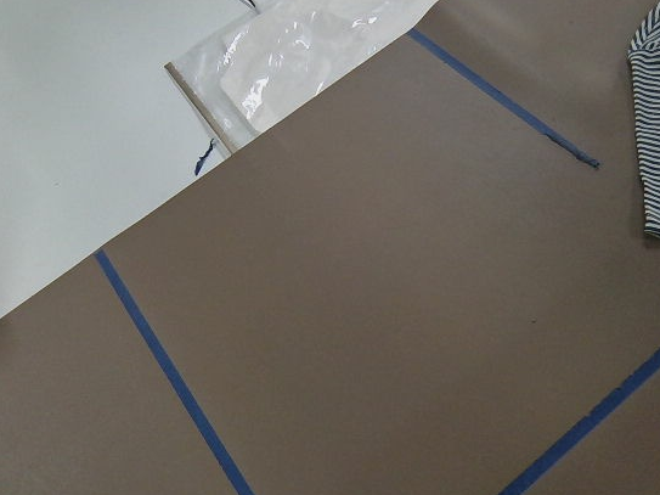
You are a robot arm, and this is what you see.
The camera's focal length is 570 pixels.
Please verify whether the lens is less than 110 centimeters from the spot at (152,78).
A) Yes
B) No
A
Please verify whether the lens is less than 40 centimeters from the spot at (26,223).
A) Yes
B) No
B
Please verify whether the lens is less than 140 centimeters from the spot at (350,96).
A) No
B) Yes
B
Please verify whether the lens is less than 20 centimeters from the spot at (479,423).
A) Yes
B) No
B
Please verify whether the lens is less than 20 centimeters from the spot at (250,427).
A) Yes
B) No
B
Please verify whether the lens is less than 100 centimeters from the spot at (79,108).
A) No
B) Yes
B
